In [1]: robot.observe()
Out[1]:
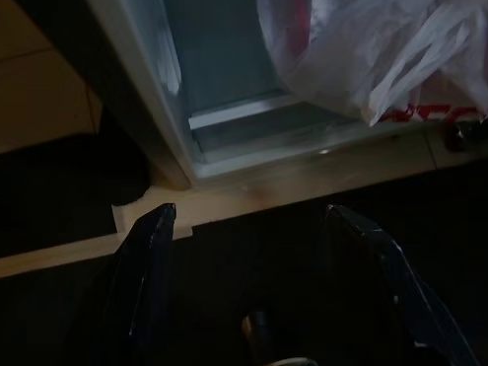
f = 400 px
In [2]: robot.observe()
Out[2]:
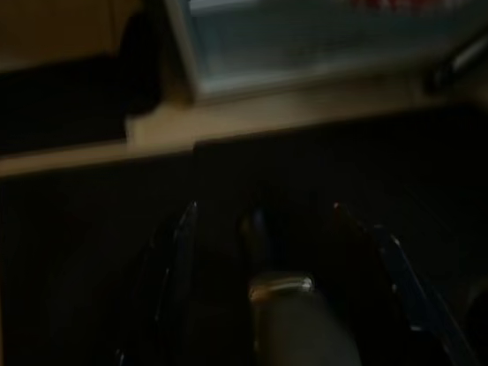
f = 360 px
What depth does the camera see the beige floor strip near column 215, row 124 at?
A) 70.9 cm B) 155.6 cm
A
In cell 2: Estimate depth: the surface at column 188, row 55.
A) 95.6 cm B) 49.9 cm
B
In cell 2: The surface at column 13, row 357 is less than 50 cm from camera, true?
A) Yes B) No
B
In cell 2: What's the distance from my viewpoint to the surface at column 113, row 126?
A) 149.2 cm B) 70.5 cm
B
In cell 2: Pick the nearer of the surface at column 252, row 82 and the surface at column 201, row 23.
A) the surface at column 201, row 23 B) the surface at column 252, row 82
A
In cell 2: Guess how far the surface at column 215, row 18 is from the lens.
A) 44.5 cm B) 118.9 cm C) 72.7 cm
A
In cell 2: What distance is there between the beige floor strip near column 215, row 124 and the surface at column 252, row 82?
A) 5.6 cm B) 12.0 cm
B
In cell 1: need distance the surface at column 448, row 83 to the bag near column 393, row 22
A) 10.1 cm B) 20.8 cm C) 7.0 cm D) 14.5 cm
A
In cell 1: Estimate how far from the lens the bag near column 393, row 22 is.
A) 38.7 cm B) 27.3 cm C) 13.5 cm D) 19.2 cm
B
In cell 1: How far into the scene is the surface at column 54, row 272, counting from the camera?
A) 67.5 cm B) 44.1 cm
A
